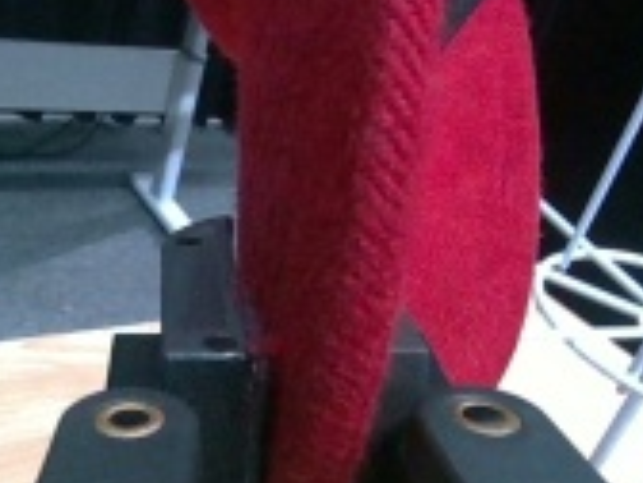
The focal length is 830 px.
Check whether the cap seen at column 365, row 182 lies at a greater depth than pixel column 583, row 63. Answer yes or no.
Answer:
No.
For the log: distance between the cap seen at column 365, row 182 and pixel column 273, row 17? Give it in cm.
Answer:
1.7 cm.
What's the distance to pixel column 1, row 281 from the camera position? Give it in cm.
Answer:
154.7 cm.
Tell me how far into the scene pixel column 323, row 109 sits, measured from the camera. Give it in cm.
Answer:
7.3 cm.
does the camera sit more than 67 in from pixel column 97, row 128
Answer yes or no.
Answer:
Yes.
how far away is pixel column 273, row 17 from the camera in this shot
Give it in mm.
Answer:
76 mm.
